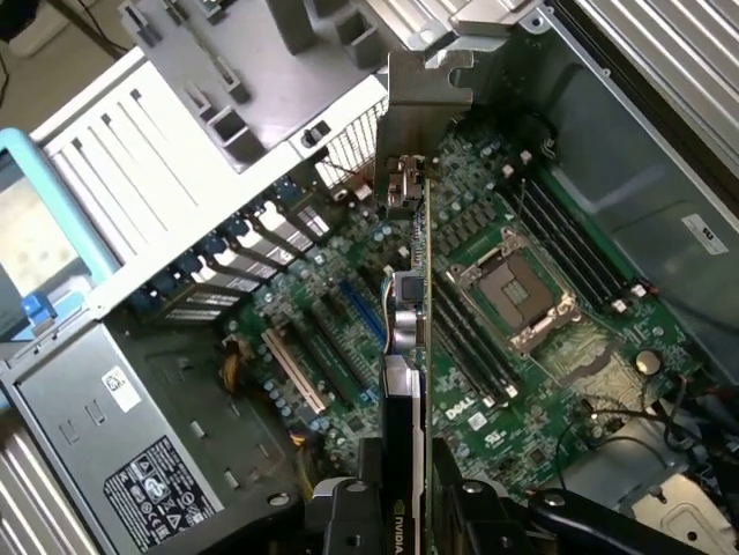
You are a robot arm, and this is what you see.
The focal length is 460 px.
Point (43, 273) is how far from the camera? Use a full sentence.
Judging by eye, point (43, 273) is 0.434 meters from the camera.
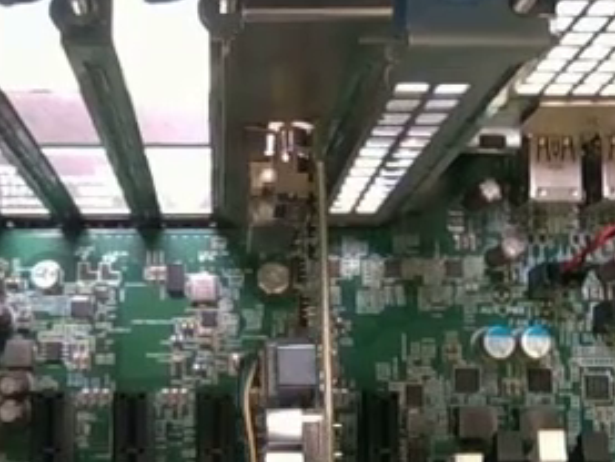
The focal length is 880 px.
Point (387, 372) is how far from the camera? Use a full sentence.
Judging by eye, point (387, 372) is 0.224 meters from the camera.
